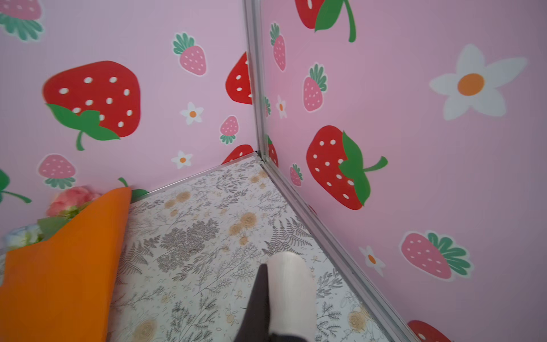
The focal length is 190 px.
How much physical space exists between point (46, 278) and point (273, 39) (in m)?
0.677

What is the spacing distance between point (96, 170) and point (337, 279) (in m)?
0.653

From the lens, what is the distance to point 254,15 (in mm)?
474

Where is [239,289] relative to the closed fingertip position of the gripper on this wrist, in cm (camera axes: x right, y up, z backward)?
(-6.3, -18.9, -30.6)

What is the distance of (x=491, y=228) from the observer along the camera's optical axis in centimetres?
20.3

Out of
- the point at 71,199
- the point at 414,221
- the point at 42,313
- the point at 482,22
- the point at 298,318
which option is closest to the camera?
the point at 298,318

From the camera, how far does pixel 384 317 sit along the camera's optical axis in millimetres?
388

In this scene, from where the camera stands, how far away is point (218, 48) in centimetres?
50.5

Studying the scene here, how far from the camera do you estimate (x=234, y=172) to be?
64.5cm

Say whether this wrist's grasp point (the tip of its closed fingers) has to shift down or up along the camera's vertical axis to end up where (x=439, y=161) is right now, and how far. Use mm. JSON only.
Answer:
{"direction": "up", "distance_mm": 56}

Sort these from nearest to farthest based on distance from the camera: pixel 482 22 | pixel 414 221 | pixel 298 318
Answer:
pixel 298 318, pixel 482 22, pixel 414 221

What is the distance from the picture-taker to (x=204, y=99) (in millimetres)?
554

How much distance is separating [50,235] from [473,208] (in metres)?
0.784

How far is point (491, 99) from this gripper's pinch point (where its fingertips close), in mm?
238

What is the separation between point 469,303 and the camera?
0.251 metres

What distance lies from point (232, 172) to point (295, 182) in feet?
0.702

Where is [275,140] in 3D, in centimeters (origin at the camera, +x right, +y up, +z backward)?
(1.6, 8.2, -65.3)

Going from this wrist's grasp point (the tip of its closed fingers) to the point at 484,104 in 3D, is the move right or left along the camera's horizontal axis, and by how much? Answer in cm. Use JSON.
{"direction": "right", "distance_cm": 19.8}

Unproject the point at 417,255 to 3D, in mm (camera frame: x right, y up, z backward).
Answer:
(228, -129, -297)

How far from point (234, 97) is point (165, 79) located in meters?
0.188

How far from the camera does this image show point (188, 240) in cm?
48.2

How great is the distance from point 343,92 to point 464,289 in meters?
0.306

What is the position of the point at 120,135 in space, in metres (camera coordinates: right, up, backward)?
(-0.388, 0.076, -0.498)

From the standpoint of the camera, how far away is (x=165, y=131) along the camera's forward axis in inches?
21.64

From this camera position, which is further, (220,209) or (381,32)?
(220,209)

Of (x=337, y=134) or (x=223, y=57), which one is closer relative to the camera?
(x=337, y=134)
